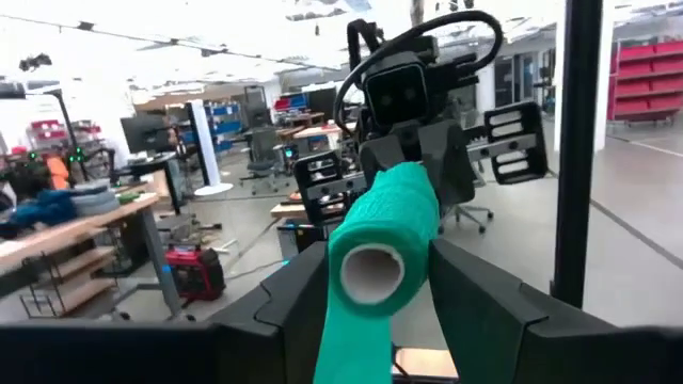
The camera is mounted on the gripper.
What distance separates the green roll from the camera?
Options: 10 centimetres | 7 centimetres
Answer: 10 centimetres
